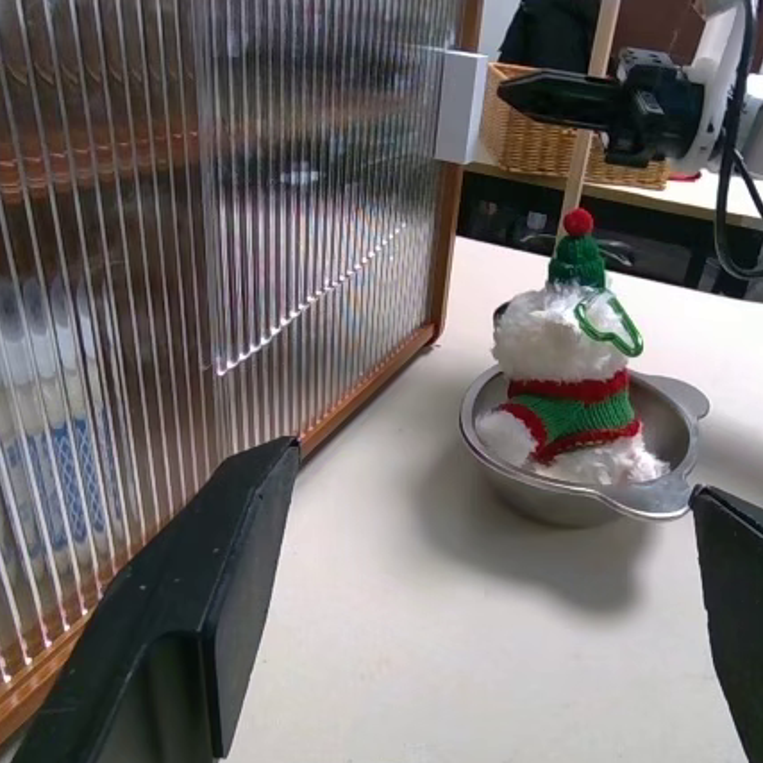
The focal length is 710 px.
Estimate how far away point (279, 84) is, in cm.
23.8
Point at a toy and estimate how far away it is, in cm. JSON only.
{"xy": [569, 424], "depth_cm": 33.5}
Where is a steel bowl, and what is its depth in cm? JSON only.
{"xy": [672, 406], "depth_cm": 36.0}
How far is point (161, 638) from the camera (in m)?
0.066
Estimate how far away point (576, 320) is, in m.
0.314
